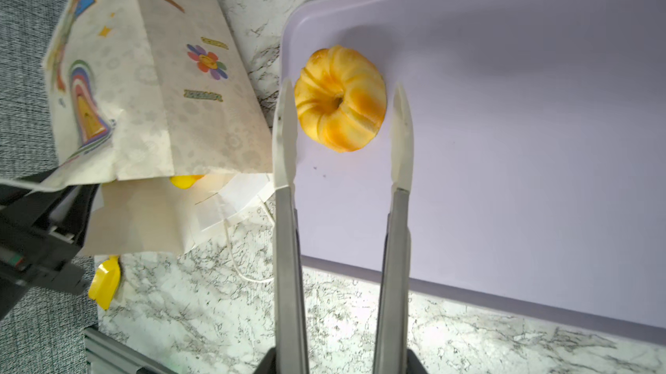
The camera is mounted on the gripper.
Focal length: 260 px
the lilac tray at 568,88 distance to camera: 0.203 m
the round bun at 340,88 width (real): 0.087 m
